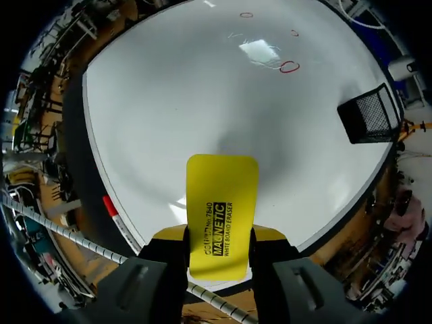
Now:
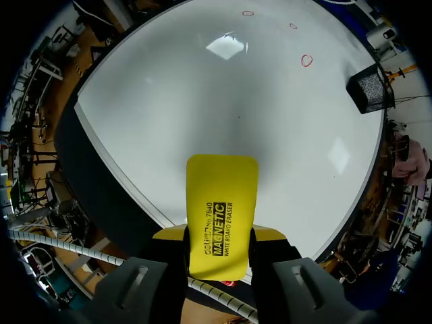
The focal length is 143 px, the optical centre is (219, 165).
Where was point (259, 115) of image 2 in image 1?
[199, 112]
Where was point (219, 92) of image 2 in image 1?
[173, 86]
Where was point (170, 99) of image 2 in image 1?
[137, 87]
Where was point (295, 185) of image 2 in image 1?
hidden
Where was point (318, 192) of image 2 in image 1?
hidden
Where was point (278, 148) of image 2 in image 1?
[207, 148]
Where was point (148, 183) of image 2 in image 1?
[105, 149]
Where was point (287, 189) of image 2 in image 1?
hidden
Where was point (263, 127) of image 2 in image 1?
[198, 124]
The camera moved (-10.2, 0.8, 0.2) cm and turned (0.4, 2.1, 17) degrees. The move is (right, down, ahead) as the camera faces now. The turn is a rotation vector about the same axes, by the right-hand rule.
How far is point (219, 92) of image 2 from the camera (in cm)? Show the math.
Same point in image 1: (173, 86)
Lens distortion: too large to triangulate
Depth ≈ 16.8 cm
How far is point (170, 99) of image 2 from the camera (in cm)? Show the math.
Same point in image 1: (137, 87)
Lens distortion: too large to triangulate
Depth ≈ 16.6 cm
